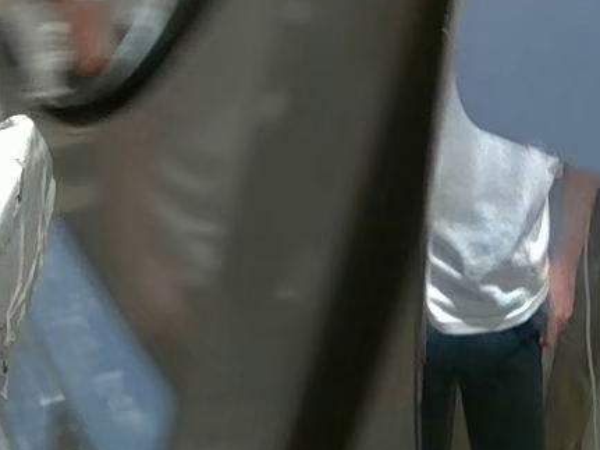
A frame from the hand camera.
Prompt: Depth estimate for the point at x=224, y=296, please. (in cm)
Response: 37.7 cm

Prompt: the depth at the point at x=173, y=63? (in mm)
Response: 400 mm

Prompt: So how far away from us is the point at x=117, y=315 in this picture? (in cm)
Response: 46.3 cm

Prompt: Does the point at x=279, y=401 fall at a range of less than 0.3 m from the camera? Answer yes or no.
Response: No

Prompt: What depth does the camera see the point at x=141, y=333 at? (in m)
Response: 0.442 m

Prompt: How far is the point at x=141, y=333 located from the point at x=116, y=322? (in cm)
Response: 3.1 cm

